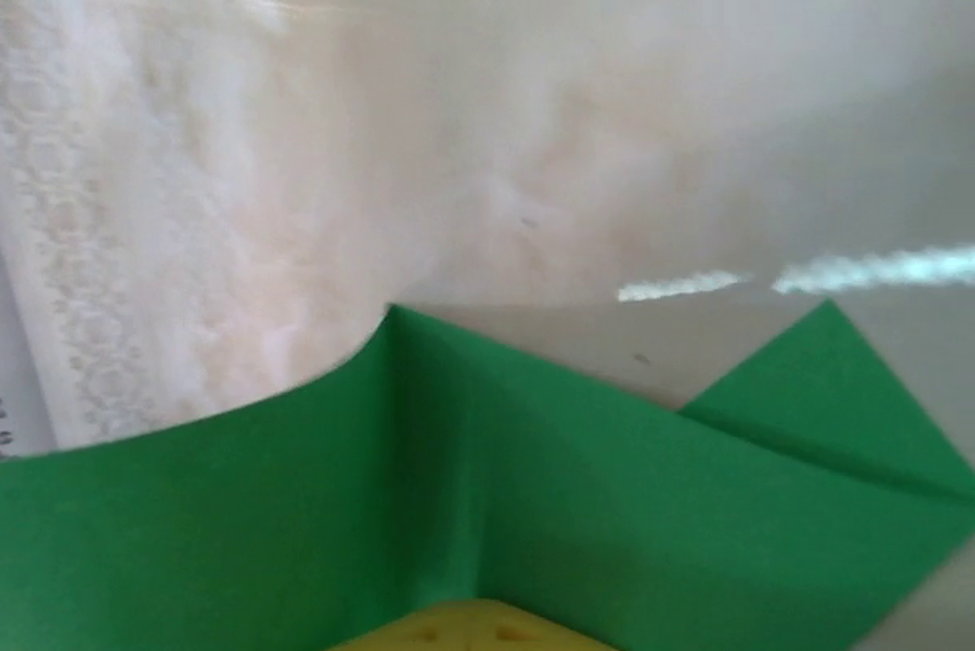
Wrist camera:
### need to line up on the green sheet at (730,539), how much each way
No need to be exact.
Shift it 0.02 meters right and 0.03 meters up.

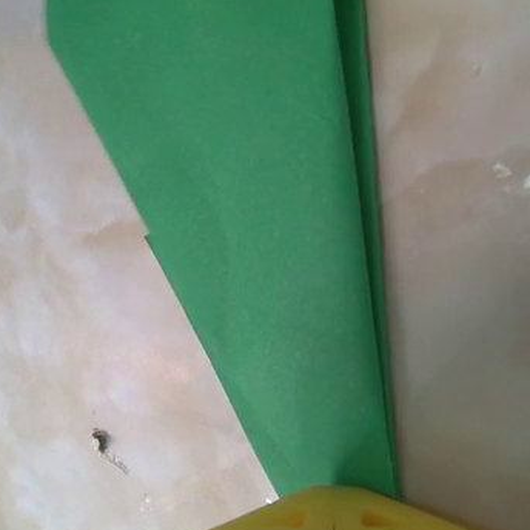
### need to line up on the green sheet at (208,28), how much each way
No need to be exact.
Shift it 0.02 meters left and 0.07 meters up.

